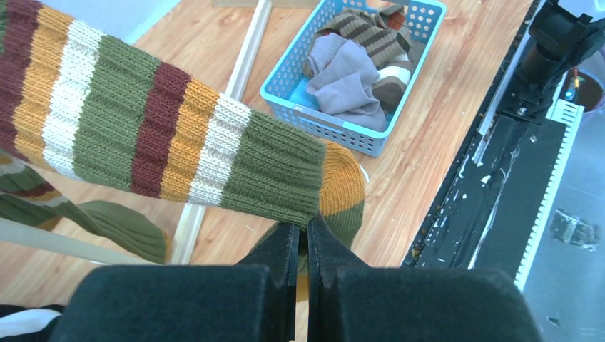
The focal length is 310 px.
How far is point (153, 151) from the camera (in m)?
0.099
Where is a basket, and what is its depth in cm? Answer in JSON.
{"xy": [292, 105], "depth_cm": 45.6}
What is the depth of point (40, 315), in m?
0.366
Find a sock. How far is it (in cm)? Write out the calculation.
Location: (112, 120)
Edge pixels: (120, 189), (176, 68)
Size in the image = √((176 - 120)² + (189 - 68)²) = 133 px
Physical size ≈ 4.4 cm
Distance from the camera = focal length · physical size / size in the image = 310 · 4.4 / 133 = 10.3 cm
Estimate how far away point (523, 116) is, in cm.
49.5
